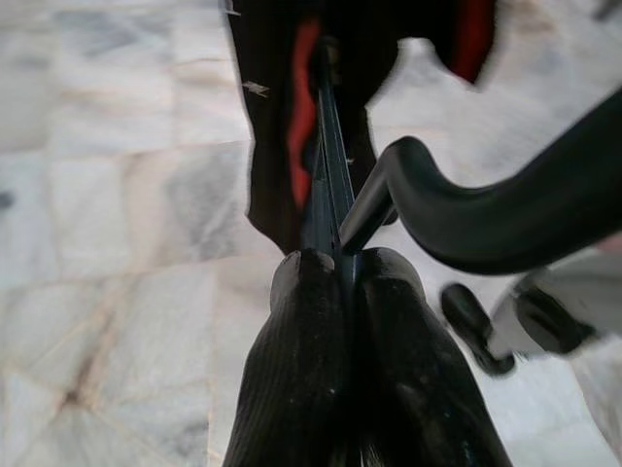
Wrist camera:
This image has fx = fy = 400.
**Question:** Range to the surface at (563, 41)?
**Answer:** 0.916 m.

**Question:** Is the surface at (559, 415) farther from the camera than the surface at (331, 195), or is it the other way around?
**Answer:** The surface at (559, 415).

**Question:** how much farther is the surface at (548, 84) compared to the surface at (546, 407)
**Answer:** 0.184 m.

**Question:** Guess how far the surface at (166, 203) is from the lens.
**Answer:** 0.800 m.

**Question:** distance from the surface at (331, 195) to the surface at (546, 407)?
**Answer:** 0.793 m.

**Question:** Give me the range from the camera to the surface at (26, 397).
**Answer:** 0.707 m.

